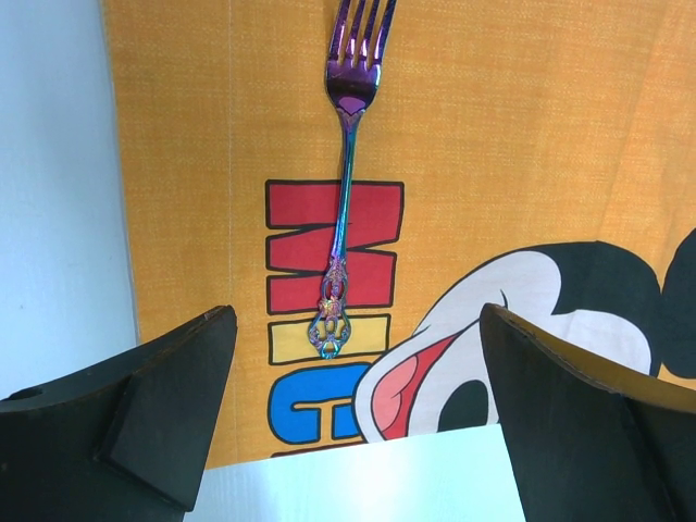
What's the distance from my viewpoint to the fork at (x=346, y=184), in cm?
22
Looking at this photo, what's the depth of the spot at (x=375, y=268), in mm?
243
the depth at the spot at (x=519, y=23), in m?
0.22
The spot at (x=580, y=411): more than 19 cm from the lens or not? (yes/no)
No
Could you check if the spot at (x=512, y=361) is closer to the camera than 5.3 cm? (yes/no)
No
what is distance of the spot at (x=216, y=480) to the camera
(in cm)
27
